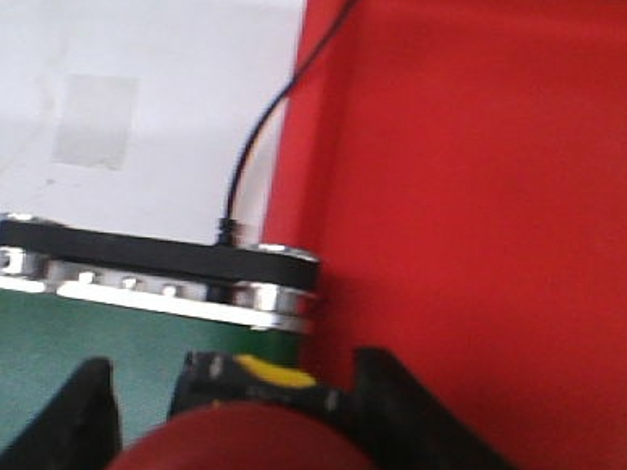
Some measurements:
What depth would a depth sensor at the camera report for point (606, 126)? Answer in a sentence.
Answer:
The range from the camera to point (606, 126) is 33.4 centimeters.
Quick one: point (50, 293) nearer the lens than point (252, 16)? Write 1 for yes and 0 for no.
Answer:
1
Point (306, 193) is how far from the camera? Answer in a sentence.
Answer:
From the lens, point (306, 193) is about 29.2 centimeters away.
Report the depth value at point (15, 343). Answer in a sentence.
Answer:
From where the picture was taken, point (15, 343) is about 24.1 centimeters away.
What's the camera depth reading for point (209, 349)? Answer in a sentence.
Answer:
In this image, the depth of point (209, 349) is roughly 24.2 centimeters.
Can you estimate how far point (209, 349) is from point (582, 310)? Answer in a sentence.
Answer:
The distance separating point (582, 310) and point (209, 349) is roughly 15.5 centimeters.
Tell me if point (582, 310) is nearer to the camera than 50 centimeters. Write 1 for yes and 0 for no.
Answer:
1
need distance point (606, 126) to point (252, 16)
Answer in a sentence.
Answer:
A straight line from point (606, 126) to point (252, 16) would be 15.1 centimeters long.
